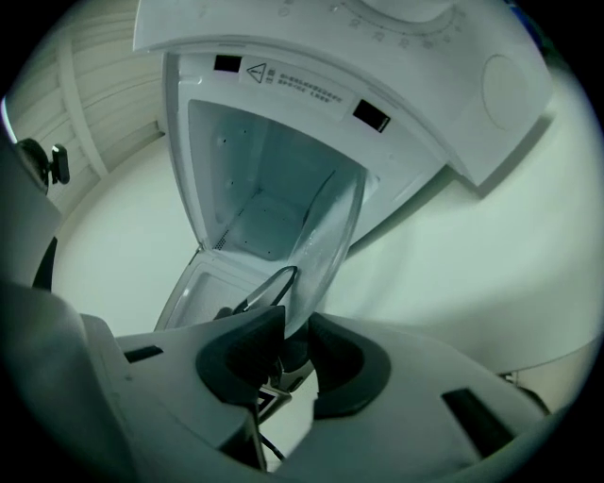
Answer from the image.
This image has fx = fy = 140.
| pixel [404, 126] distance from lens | 0.058 meters |
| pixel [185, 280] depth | 0.247 meters |
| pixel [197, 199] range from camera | 0.167 meters |
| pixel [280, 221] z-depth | 0.420 meters |
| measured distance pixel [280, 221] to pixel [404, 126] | 0.380 meters |
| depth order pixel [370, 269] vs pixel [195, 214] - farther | pixel [195, 214] |
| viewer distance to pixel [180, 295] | 0.230 meters |
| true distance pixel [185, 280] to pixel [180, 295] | 0.033 meters |
